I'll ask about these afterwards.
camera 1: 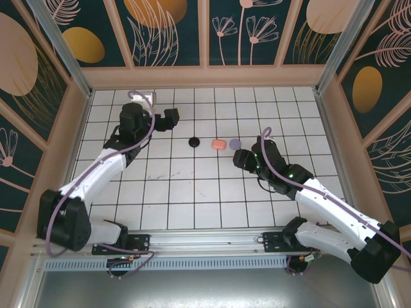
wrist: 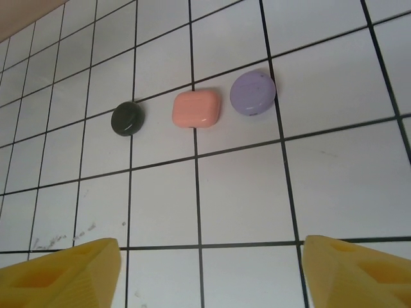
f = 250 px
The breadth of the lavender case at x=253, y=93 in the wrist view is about 48 mm.
